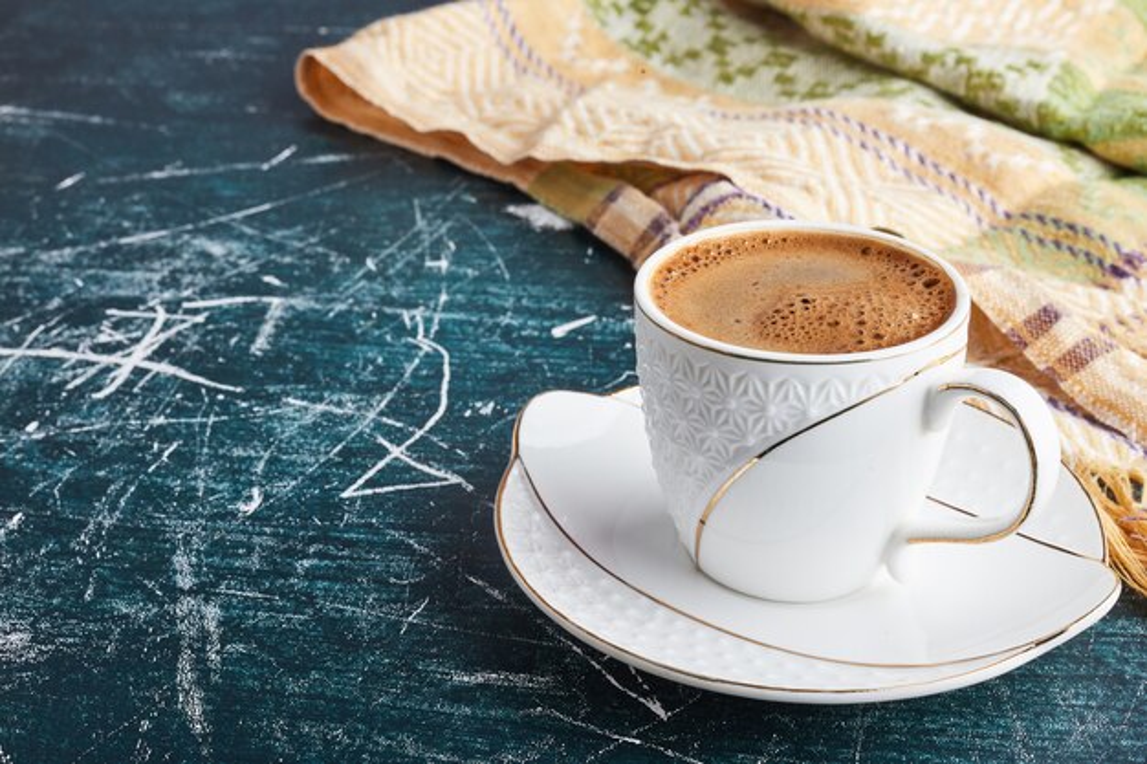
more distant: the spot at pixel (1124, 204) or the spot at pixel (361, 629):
The spot at pixel (1124, 204).
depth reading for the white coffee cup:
436 millimetres.
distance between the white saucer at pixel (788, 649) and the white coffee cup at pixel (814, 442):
43 millimetres.
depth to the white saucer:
435 millimetres.
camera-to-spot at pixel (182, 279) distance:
642 millimetres.
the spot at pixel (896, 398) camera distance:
435 millimetres.
